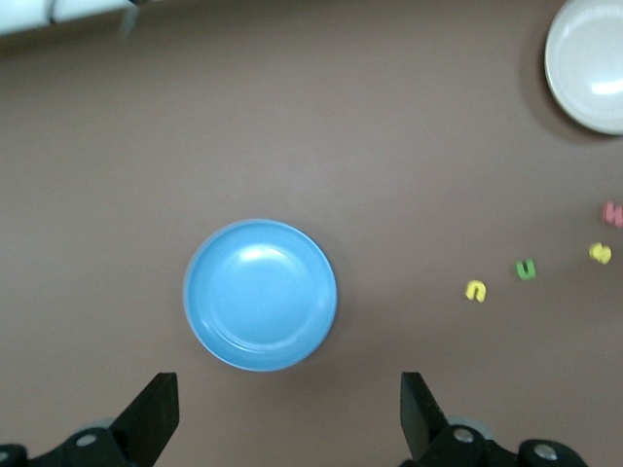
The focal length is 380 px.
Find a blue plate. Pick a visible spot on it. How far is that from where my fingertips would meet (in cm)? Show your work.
Where the fingertips would meet: pixel (290, 380), depth ≈ 16.4 cm
Blue plate: pixel (260, 289), depth ≈ 50.8 cm
Forward = object depth − fingertip depth = 50.8 − 16.4 = 34.4 cm
Right of the fingertips ≈ -6.2 cm
Down from the fingertips ≈ 0.7 cm
Straight-line distance = √(forward² + right² + down²) = √(34.4² + (-6.2)² + 0.7²) = 35.0 cm
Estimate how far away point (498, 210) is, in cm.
51.4
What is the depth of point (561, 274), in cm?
51.4
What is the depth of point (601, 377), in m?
0.52
